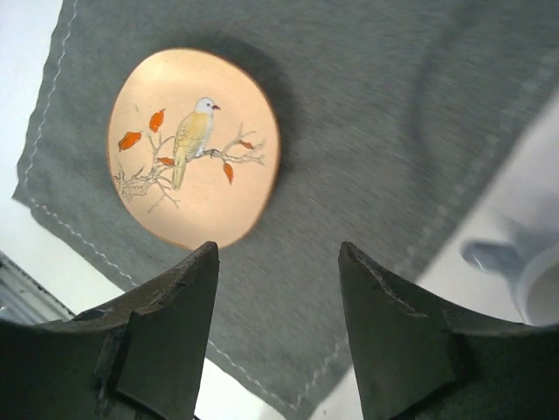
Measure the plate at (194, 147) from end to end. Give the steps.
True size ≈ 19.6 cm
Edges: (151, 232), (234, 66)
Apparent size = √((234 − 151)² + (232 − 66)²) = 186 px
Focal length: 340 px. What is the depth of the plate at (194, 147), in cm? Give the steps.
Distance = focal length × true size ÷ apparent size = 340 × 19.6 ÷ 186 = 35.8 cm
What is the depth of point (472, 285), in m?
0.30
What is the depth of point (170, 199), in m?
0.38
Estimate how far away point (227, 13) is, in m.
0.33
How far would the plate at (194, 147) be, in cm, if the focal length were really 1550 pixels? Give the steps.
Distance = focal length × true size ÷ apparent size = 1550 × 19.6 ÷ 186 = 163.3 cm
